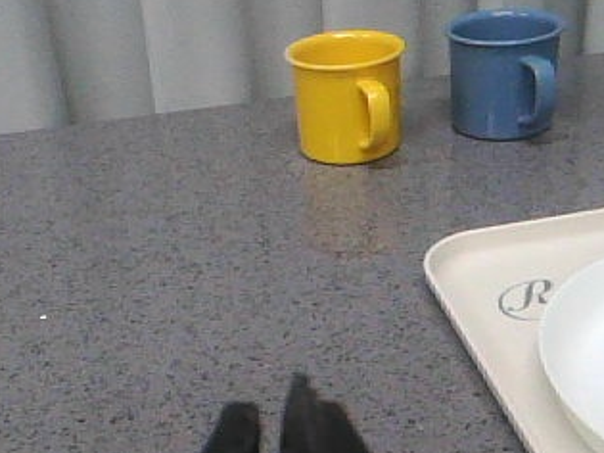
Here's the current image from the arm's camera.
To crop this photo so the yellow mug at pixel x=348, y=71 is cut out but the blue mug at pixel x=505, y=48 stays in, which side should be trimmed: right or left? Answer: left
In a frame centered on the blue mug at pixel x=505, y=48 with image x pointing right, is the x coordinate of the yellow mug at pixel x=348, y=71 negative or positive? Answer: negative
